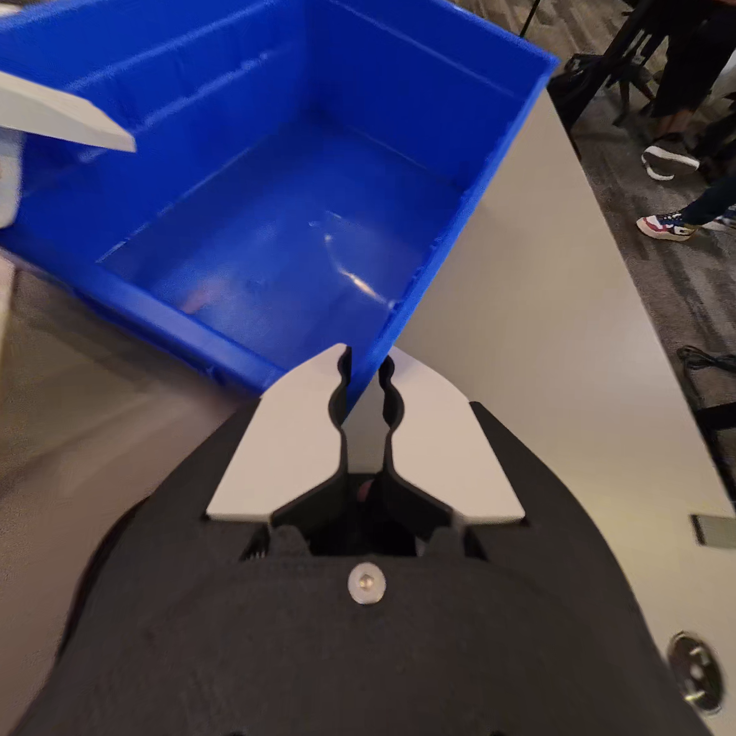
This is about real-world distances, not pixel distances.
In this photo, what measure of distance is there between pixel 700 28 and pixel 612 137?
727 mm

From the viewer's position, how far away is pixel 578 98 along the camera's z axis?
1742 millimetres

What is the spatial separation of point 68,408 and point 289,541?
0.184 m

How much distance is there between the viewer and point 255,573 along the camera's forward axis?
0.165 ft

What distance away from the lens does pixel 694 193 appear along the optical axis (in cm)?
190.6

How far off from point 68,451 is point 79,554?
0.166 ft

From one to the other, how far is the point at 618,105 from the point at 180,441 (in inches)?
132.16

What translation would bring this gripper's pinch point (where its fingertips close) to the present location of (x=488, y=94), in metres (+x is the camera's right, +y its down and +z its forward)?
(0.091, -0.198, 0.088)

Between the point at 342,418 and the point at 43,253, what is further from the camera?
the point at 43,253

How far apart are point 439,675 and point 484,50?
0.325m

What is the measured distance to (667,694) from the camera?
0.043 m

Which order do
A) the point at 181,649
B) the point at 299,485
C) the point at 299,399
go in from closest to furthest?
the point at 181,649 < the point at 299,485 < the point at 299,399

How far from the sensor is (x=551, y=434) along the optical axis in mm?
214

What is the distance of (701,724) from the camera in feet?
0.134

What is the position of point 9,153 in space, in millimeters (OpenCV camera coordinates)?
(-148, -88, 127)

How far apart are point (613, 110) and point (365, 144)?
2.970 m

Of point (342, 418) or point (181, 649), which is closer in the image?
point (181, 649)

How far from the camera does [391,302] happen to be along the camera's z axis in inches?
9.11

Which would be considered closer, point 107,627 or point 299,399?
point 107,627

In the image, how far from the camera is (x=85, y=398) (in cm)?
17.1

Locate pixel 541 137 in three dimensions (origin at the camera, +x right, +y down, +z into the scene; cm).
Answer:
(20.6, -27.4, 36.7)

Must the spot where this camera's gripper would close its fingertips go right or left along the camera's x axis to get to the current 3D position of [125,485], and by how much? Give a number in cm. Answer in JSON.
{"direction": "left", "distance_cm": 12.4}

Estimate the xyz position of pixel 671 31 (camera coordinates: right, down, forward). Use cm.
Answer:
(142.0, -157.8, 144.7)

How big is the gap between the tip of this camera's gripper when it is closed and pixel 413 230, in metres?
0.166

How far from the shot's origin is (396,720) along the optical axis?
3.7 centimetres

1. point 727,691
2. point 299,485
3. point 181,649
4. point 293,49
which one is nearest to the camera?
point 181,649

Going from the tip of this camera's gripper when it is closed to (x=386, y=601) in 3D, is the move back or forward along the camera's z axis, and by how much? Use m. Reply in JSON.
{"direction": "back", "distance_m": 0.097}
